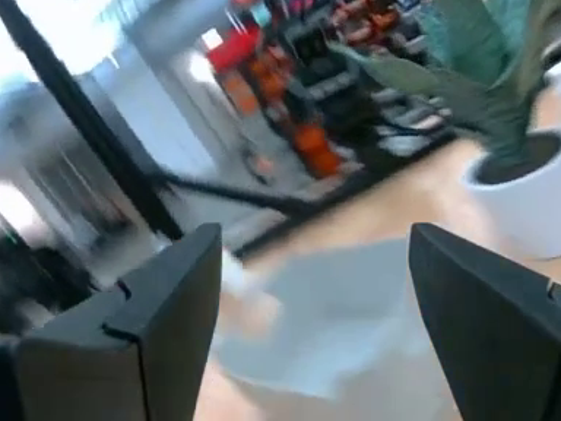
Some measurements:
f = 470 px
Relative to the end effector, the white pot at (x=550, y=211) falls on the right.
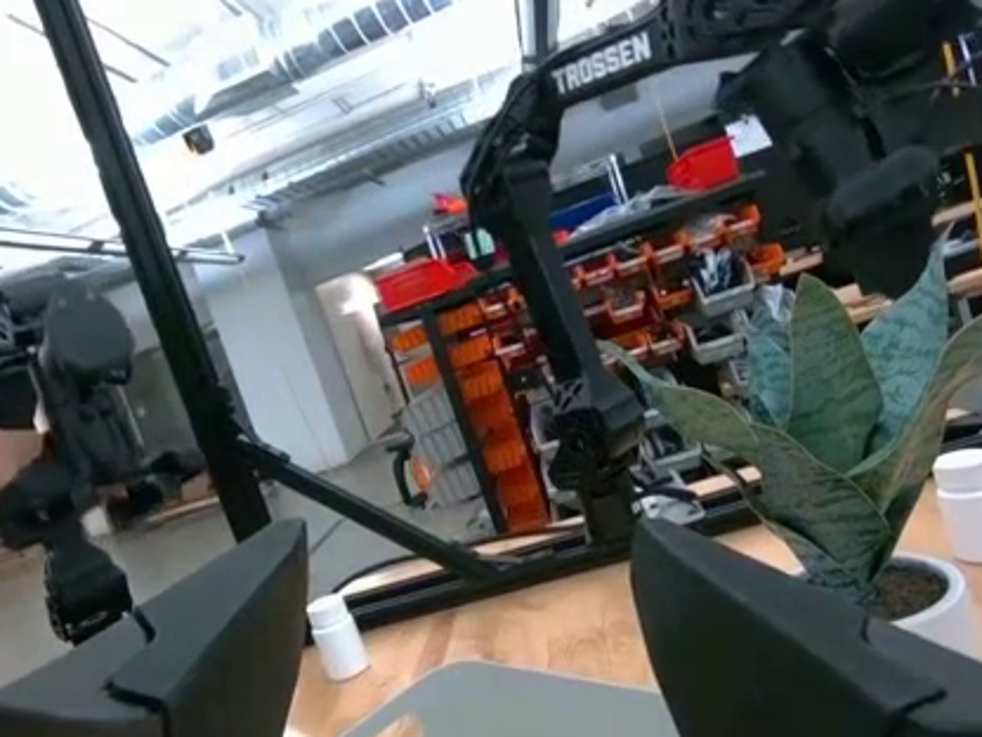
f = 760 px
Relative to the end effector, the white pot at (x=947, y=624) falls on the right.
